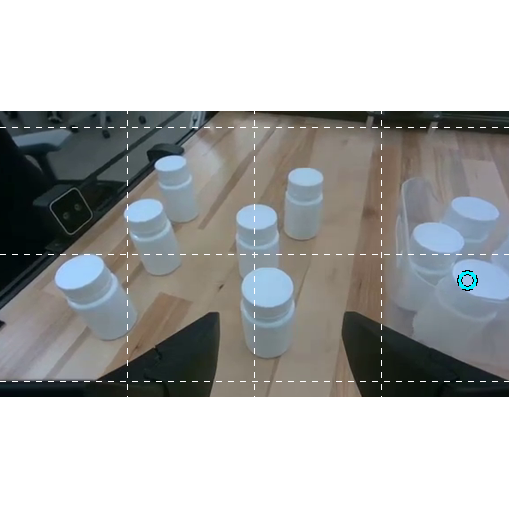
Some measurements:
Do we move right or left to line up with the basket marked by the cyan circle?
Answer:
right
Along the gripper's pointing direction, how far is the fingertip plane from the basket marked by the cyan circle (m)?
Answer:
0.080
